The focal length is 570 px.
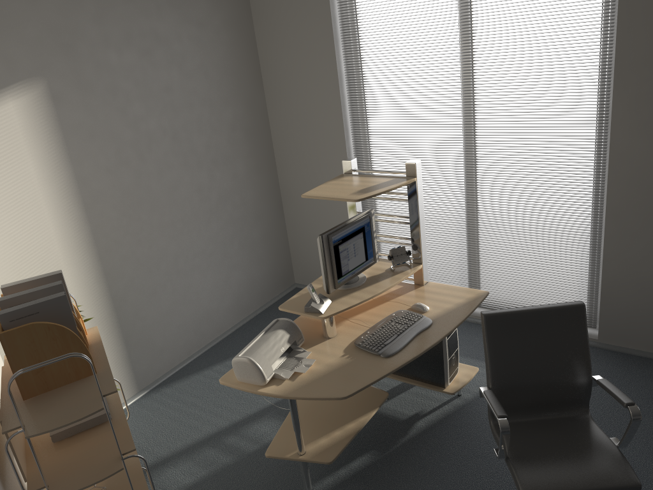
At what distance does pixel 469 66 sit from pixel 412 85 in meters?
0.43

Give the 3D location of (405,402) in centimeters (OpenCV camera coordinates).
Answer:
(53, 106, 379)

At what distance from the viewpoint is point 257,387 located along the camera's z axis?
2917 millimetres

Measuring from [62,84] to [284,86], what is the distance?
190cm

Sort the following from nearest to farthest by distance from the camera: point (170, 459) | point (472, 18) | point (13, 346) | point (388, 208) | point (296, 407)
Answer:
point (13, 346)
point (296, 407)
point (170, 459)
point (472, 18)
point (388, 208)

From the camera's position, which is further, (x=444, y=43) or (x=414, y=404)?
(x=444, y=43)

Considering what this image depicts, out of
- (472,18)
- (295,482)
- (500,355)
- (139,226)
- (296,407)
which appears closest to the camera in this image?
(500,355)

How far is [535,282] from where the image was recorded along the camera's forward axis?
169 inches

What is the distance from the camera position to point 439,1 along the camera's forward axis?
13.2 ft

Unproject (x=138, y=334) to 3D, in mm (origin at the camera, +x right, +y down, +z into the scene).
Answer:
(-1397, 664, 4193)

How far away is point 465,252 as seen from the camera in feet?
14.9

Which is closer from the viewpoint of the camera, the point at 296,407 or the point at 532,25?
the point at 296,407

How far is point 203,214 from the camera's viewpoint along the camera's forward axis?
4.59 m

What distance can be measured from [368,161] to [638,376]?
257 cm

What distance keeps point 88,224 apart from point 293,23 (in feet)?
7.42

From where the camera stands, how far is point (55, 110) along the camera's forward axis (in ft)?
11.5

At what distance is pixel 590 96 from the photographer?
141 inches

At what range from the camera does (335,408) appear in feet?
11.1

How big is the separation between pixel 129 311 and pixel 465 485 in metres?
2.56

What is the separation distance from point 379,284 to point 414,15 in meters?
1.99

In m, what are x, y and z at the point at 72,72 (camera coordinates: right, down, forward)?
(-1.59, -1.08, 3.55)

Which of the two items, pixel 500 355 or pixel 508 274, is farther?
pixel 508 274

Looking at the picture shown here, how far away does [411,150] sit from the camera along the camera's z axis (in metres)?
4.46
